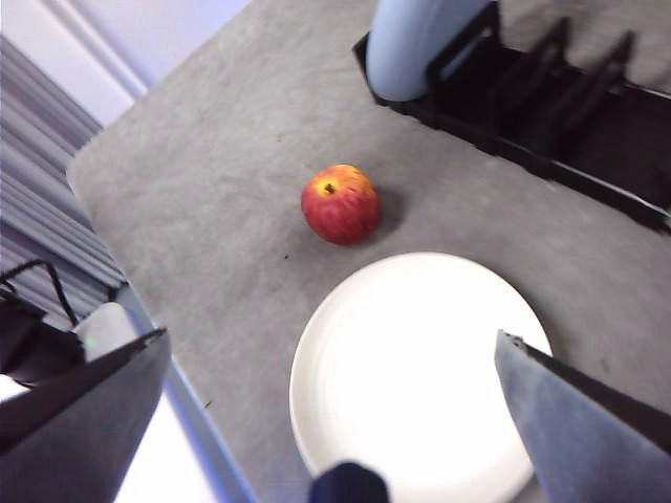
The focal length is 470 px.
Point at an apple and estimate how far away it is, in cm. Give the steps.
Position in the image: (342, 203)
Opposite edges: (313, 176), (371, 234)
Size in the image = sqrt((371 - 313)**2 + (234 - 176)**2) = 82 px
True size ~ 7.8 cm
Distance from the camera = focal length * true size / size in the image = 470 * 7.8 / 82 = 44.7 cm
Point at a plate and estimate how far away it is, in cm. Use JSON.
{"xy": [419, 376], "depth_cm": 37.5}
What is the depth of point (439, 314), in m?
0.395
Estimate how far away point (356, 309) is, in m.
0.416
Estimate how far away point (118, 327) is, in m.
0.533
